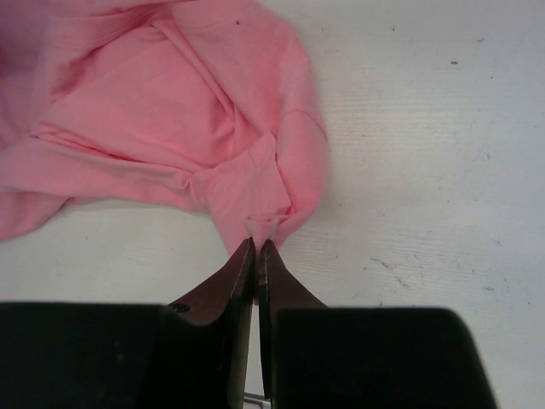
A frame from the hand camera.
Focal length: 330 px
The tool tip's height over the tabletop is 0.137 meters.
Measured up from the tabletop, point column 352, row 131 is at 0.000 meters.
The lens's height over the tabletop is 0.278 meters.
